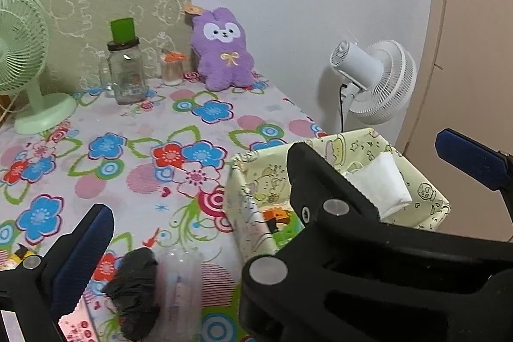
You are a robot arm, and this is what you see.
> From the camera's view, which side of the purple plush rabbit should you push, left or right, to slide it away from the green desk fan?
left
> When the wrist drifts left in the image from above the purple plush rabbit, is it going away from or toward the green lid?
toward
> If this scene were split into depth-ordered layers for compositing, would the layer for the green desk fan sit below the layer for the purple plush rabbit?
no
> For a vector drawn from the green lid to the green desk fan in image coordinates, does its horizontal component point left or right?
left
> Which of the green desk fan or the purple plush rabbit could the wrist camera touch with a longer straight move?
the purple plush rabbit
